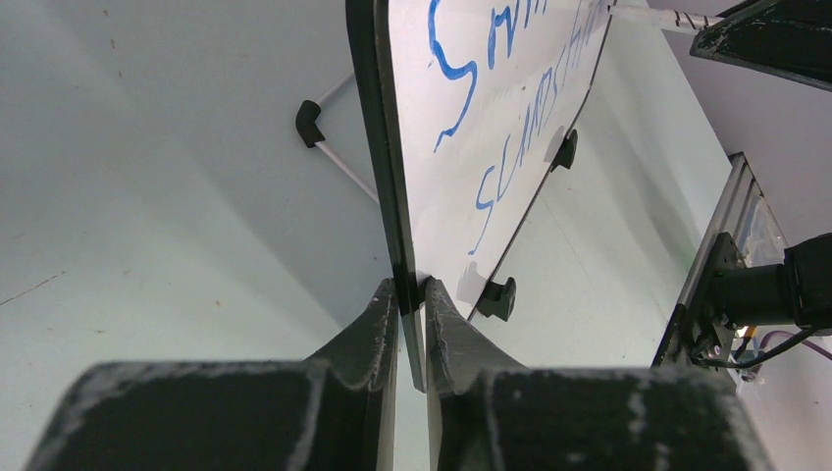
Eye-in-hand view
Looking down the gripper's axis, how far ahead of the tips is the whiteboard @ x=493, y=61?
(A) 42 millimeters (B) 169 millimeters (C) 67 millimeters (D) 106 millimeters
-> (A)
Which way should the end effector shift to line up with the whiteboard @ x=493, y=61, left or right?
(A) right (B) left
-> (A)
